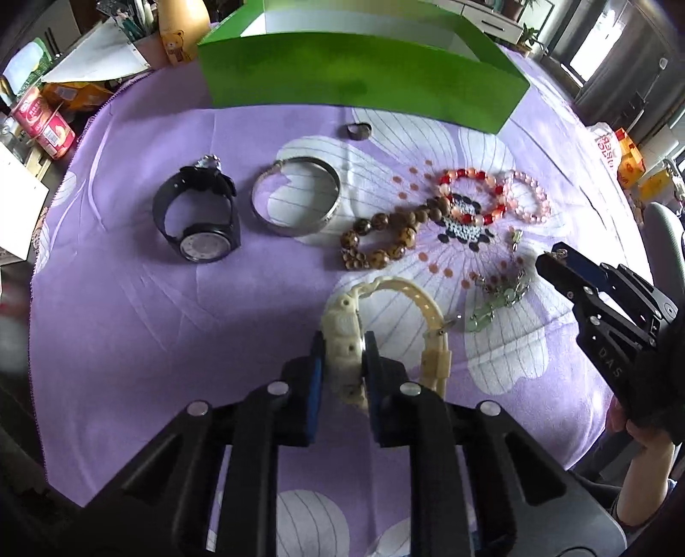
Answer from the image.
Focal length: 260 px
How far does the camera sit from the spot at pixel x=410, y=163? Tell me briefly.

Along the camera's viewing axis, the spot at pixel x=410, y=163 is 7.2 in out.

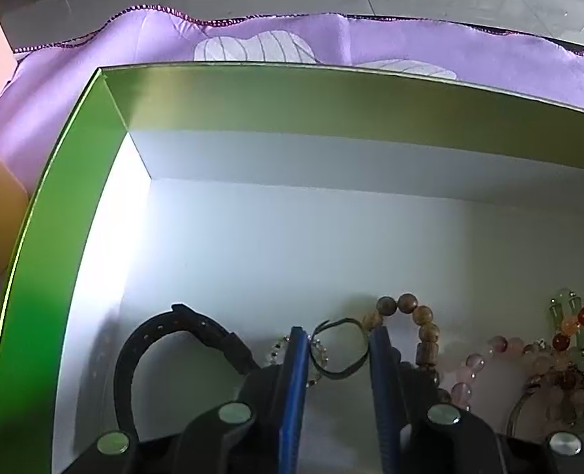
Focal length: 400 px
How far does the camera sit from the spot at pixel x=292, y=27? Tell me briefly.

Along the camera's viewing axis, the spot at pixel x=292, y=27 is 9.6 in out.

